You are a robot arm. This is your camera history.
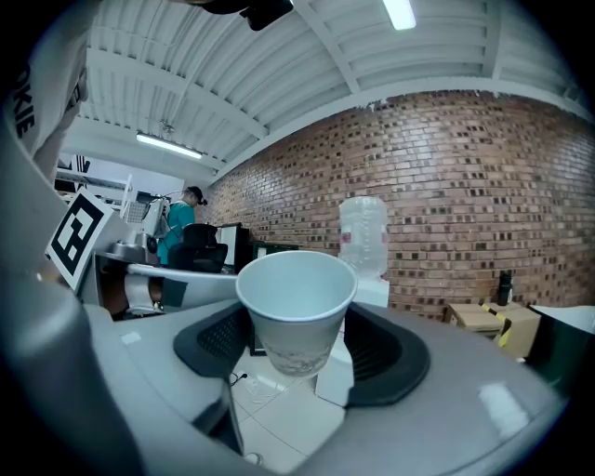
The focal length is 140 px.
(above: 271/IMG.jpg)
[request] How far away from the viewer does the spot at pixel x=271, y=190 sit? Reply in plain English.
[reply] About 162.2 cm from the camera.
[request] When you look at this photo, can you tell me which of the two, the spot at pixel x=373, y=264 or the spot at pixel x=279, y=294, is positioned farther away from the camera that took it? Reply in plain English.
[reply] The spot at pixel x=373, y=264 is more distant.
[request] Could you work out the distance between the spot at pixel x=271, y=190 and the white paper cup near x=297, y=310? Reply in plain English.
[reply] Roughly 166.6 cm in a straight line.
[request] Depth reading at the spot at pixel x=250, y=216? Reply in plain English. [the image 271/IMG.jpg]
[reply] It's roughly 183.4 cm from the lens.
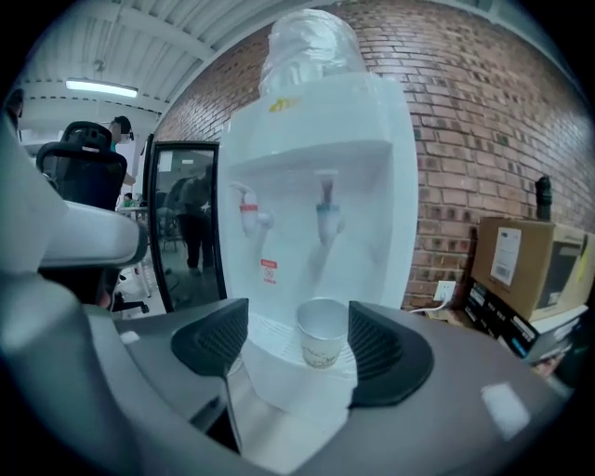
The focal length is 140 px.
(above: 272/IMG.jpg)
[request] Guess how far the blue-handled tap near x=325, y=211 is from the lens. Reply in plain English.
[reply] Roughly 13.5 cm.
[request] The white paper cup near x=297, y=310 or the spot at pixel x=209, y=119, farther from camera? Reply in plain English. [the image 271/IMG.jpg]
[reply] The spot at pixel x=209, y=119 is further.
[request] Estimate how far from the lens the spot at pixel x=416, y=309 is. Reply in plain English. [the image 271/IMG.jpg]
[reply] Estimated at 69.7 cm.
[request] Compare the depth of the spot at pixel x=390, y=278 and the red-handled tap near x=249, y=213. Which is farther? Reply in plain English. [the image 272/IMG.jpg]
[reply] Looks like the red-handled tap near x=249, y=213.
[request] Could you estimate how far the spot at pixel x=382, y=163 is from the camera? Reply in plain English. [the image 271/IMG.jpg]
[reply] It's about 91.6 cm away.
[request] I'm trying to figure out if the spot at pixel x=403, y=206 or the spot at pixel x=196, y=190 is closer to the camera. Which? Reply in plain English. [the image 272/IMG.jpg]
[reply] Going with the spot at pixel x=403, y=206.
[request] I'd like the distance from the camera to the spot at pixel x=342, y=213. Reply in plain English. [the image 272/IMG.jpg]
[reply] Its depth is about 15.9 cm.
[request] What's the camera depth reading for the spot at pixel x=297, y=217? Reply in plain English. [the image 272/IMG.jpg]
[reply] It's roughly 19.5 cm from the lens.
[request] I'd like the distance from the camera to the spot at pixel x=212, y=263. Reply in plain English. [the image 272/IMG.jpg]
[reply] 68.0 cm or so.
